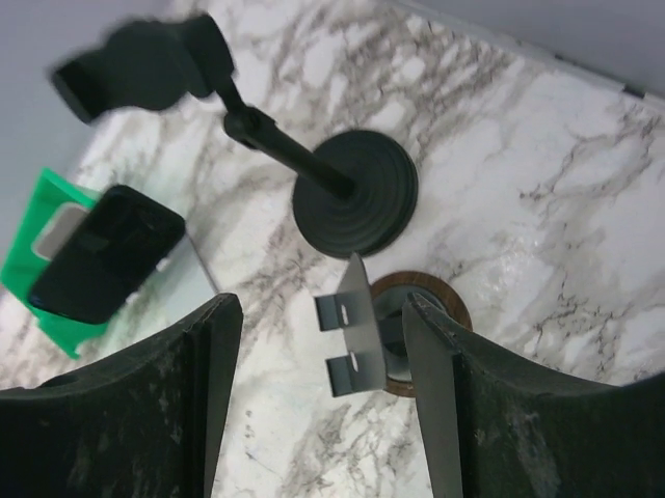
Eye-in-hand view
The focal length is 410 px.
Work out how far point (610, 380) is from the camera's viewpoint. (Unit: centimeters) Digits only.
24.7

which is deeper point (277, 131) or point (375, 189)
point (375, 189)

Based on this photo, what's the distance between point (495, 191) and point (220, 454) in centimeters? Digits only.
33.0

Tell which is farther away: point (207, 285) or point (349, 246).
point (207, 285)

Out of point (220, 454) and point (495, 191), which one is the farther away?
point (220, 454)

